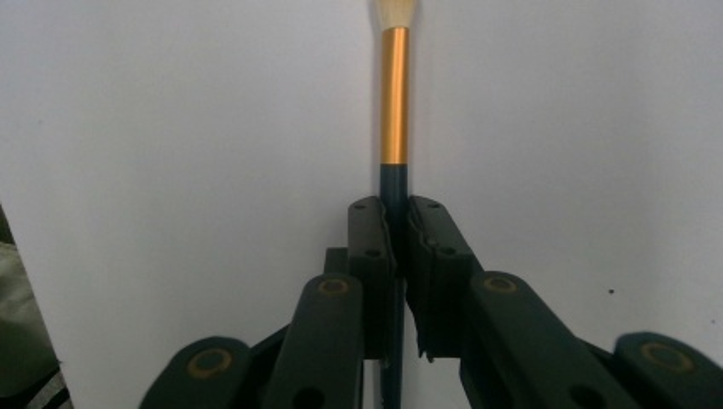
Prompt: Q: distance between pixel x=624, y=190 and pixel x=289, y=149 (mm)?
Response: 101

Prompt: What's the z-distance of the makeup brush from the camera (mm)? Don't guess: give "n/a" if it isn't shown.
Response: 86

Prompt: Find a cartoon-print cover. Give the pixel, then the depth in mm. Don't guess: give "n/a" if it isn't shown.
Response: n/a

